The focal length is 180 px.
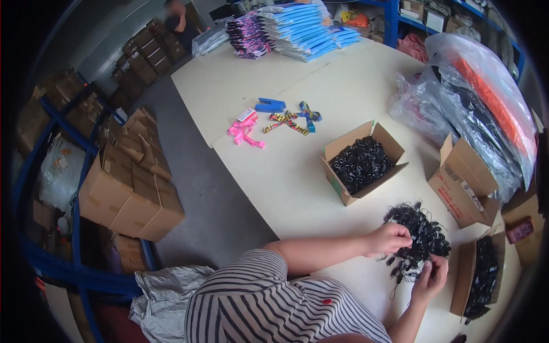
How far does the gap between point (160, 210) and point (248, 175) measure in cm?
109.0

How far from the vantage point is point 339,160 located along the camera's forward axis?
390 mm

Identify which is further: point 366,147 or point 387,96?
point 387,96

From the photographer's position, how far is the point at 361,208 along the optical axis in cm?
41.9

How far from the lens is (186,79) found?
1014 millimetres

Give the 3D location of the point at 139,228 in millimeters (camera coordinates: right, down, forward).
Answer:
(-1191, 465, 1061)

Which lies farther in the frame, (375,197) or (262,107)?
(262,107)

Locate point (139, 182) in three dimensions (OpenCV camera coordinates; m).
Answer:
(-1.136, 0.078, 1.065)

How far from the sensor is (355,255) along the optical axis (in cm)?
31.7

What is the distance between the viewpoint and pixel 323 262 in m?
0.34

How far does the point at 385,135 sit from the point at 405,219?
0.22m

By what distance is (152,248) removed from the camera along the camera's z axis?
1.25 metres

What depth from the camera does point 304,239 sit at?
0.36 metres

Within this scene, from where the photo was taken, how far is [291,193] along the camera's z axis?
0.48m

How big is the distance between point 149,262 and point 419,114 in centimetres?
202.1

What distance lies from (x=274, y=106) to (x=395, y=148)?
45.2 cm

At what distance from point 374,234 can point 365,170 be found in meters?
0.14

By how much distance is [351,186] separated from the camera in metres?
0.36

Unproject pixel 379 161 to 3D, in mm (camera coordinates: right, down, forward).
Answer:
(222, -25, 356)

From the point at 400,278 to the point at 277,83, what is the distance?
0.84 metres

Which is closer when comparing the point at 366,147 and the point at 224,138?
the point at 366,147
